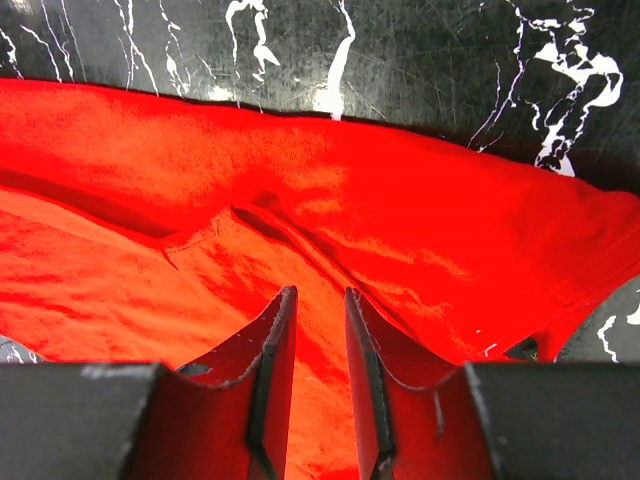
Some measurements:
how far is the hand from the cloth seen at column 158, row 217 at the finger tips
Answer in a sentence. It measures 5.9in.
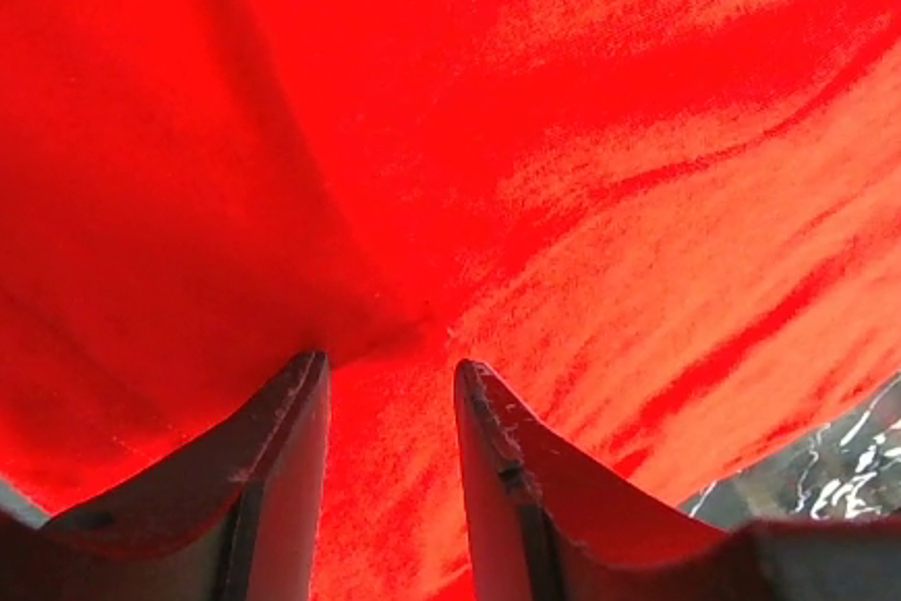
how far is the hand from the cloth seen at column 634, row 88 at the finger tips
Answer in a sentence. It measures 2.6in.
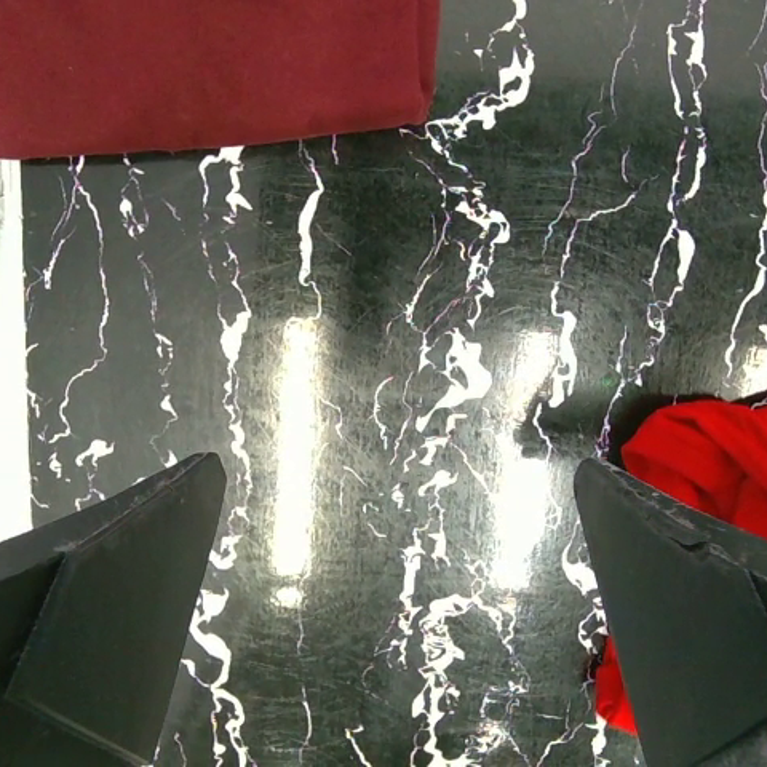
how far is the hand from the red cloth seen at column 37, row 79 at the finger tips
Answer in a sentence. It measures 10.5in.
